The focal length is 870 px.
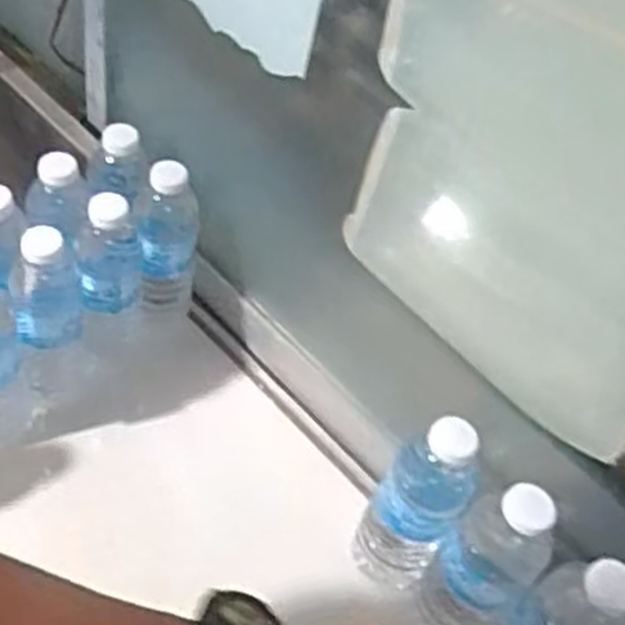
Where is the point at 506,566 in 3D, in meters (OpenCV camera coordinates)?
(0.130, 0.171, 0.643)

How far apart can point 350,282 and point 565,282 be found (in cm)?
26.7

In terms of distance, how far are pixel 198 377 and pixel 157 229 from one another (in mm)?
189

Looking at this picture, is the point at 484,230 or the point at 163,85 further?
the point at 163,85

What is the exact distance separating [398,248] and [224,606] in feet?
0.92

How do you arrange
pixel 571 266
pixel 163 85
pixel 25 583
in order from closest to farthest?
pixel 25 583 → pixel 571 266 → pixel 163 85

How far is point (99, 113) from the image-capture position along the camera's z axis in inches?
32.16

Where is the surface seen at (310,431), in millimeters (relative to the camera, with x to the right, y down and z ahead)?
(-4, 107, 827)

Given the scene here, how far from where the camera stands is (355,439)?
2.667 feet

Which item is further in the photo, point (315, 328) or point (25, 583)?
point (315, 328)

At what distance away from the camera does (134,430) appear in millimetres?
796

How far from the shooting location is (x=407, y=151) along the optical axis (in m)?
0.58

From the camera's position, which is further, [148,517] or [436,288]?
[148,517]

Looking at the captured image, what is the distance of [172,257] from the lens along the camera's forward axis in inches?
30.09

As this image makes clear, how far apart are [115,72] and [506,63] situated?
16.39 inches

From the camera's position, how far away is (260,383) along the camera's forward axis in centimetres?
84.3

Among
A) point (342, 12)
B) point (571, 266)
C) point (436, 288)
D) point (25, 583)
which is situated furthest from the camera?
point (342, 12)

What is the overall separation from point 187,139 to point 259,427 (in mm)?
271

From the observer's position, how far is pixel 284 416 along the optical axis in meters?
0.82

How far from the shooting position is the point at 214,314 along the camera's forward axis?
847 millimetres

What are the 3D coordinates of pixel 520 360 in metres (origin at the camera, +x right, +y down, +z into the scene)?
(0.137, 0.029, 0.607)

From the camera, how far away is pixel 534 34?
1.518ft

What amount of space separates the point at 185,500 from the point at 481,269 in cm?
35.2
